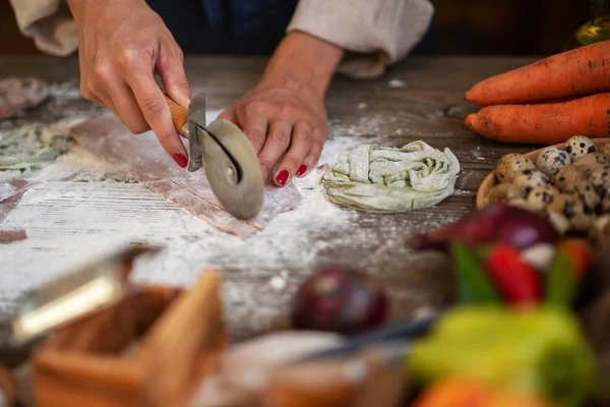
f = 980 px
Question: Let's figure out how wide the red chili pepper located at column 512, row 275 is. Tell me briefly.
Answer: It measures about 27 millimetres.

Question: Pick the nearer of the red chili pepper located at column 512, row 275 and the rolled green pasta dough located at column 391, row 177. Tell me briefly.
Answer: The red chili pepper is closer to the camera.

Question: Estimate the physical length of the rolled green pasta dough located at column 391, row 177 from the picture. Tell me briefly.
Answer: Estimated 139 millimetres.

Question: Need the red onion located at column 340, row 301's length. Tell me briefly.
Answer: Roughly 69 millimetres at its longest.

